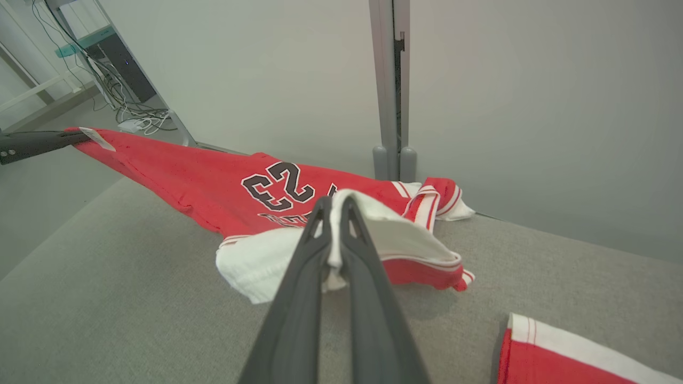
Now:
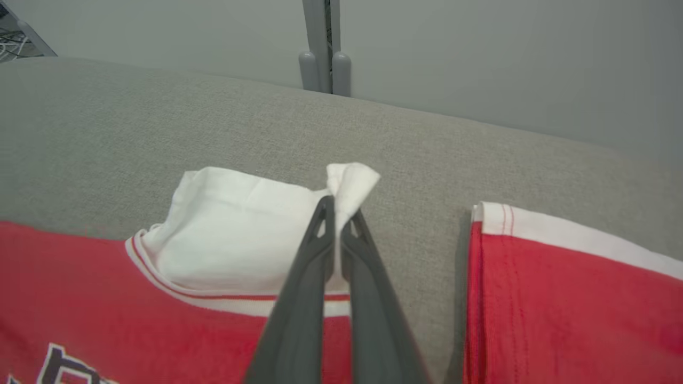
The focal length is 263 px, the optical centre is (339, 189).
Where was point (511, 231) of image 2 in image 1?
[534, 341]
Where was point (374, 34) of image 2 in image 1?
[438, 136]
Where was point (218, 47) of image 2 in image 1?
[311, 139]
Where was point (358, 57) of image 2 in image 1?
[424, 152]
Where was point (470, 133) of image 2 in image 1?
[517, 243]
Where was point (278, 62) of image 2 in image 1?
[356, 152]
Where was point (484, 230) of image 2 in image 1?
[513, 337]
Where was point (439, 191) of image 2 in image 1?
[484, 295]
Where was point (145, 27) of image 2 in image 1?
[260, 122]
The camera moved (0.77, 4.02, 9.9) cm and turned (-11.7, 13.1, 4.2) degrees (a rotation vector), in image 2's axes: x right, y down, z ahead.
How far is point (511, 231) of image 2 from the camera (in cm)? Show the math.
Same point in image 1: (534, 341)
Lens distortion: too large to triangulate
Estimated depth ≈ 15.6 cm
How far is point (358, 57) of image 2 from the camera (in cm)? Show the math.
Same point in image 1: (424, 152)
Lens distortion: small
Corrected for the turn = (424, 152) rotated by (11.7, -13.1, -4.2) degrees = (359, 94)
Parallax in y = 94 - 57 = 37 px
Pixels from centre = 94 - 189 = -95 px
Depth = (focal length · move down - pixels from centre · move ahead) / parallax = (263 · 4.02 - (-95) · 9.9) / 37 = (1057.26 - (-940.5)) / 37 = 1997.76 / 37 = 54.0 cm
